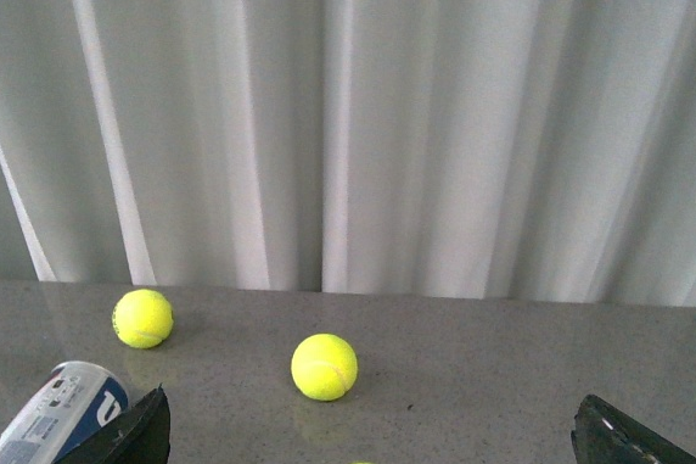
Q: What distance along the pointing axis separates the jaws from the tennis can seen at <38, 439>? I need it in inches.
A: ~7.3 inches.
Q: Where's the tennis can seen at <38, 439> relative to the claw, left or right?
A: Left.
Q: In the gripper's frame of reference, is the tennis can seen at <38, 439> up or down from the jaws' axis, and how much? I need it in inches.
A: Down by 8.1 inches.
